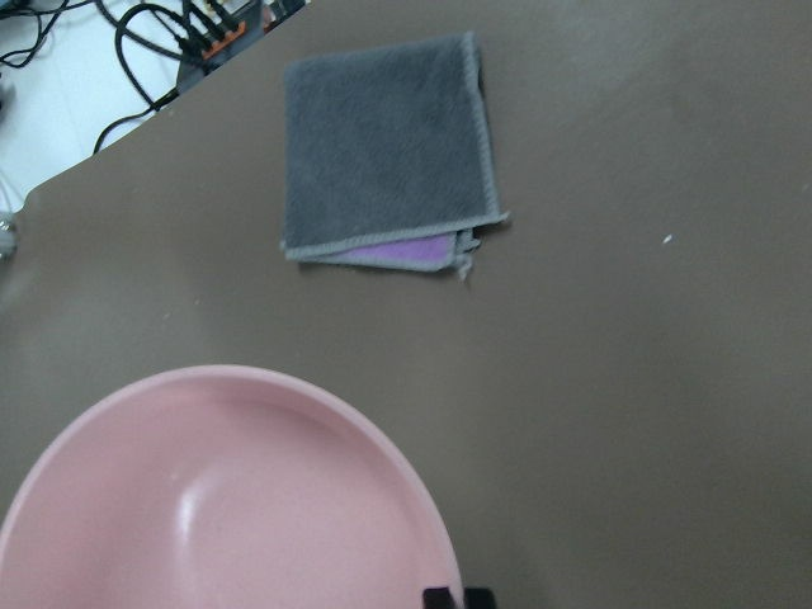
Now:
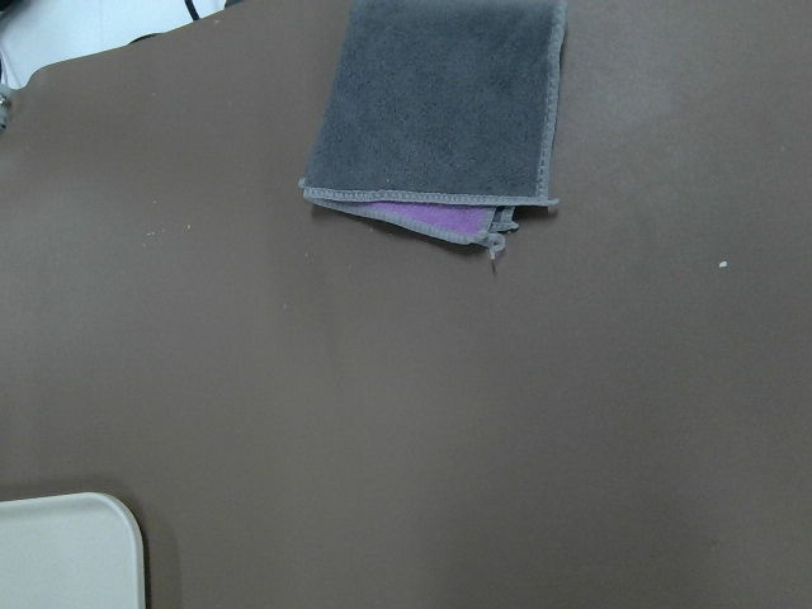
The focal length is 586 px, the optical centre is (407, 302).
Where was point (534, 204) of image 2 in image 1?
[488, 222]
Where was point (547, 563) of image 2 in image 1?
[571, 534]
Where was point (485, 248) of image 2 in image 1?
[455, 269]
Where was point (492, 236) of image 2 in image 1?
[459, 257]
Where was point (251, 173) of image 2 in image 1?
[237, 245]
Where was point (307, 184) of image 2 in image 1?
[288, 246]
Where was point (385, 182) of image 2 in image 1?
[353, 230]
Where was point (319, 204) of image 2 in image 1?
[302, 261]
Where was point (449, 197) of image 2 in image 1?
[412, 231]
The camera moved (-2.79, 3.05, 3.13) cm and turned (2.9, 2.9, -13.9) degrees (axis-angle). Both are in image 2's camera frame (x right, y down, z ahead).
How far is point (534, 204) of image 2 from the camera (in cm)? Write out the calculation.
Same point in image 1: (488, 222)
Lens distortion: small
Corrected for the turn = (488, 222) rotated by (-2.9, -2.9, 13.9) degrees = (471, 270)
Disparity in y = 270 - 204 = 66 px
Pixels from centre = 270 - 302 = -32 px
Depth = (focal length * move down - pixels from centre * move ahead) / disparity = (586 * 3.05 - (-32) * 3.13) / 66 = (1787.3 - (-100.16)) / 66 = 1887.46 / 66 = 28.6 cm
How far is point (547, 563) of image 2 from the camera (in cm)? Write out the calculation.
Same point in image 1: (571, 534)
Lens distortion: small
Corrected for the turn = (571, 534) rotated by (-2.9, -2.9, 13.9) degrees = (479, 596)
Disparity in x = 479 - 547 = -68 px
Pixels from centre = 479 - 407 = 72 px
Depth = (focal length * move right - pixels from centre * move ahead) / disparity = (586 * (-2.79) - 72 * 3.13) / (-68) = (-1634.94 - 225.36) / (-68) = -1860.3 / (-68) = 27.4 cm
